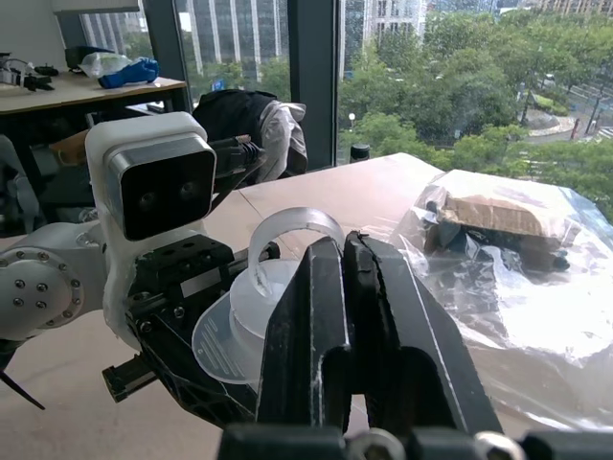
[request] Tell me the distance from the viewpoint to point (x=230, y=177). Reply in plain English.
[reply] The camera is 18.7 cm from point (x=230, y=177).
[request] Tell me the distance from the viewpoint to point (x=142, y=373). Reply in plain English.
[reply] The camera is 15.5 cm from point (x=142, y=373).
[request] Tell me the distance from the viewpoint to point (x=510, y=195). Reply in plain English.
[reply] The camera is 40.0 cm from point (x=510, y=195).
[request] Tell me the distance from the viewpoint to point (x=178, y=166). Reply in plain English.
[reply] The camera is 14.9 cm from point (x=178, y=166).
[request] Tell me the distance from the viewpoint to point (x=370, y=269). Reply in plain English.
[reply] The camera is 7.6 cm from point (x=370, y=269).
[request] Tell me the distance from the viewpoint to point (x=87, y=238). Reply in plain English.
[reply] The camera is 22.6 cm from point (x=87, y=238).
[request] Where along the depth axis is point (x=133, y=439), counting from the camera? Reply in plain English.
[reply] Its depth is about 28.3 cm.
